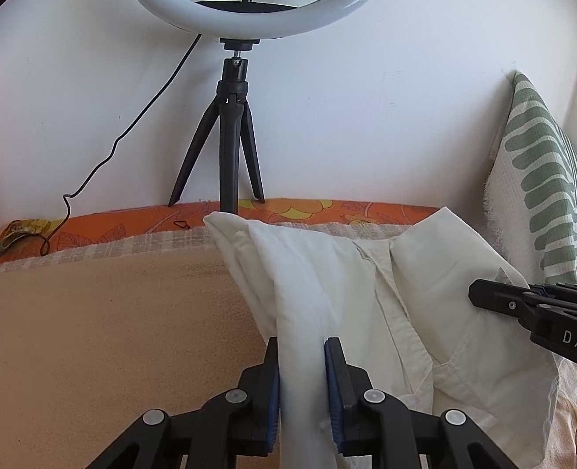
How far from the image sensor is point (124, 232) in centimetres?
28.5

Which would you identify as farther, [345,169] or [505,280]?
[345,169]

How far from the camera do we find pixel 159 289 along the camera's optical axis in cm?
21.5

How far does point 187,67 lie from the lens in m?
0.251

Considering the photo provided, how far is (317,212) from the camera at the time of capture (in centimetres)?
39.5

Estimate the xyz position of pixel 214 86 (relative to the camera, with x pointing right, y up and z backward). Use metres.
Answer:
(-0.086, 0.177, -0.277)

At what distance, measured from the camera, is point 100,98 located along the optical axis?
0.228m

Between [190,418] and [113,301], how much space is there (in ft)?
0.587

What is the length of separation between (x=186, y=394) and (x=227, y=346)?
0.160 ft

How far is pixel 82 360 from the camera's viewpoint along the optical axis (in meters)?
0.144

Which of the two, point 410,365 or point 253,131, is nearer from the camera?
point 410,365

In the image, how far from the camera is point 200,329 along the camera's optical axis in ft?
0.630

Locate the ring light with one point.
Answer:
(251, 9)

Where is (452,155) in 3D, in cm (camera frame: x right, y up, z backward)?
(32.6, 17.3, -46.1)

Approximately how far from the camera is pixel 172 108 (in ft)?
0.901

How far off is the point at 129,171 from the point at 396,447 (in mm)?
367

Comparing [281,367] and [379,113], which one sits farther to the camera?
[379,113]

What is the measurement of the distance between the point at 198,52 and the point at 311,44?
13.5cm
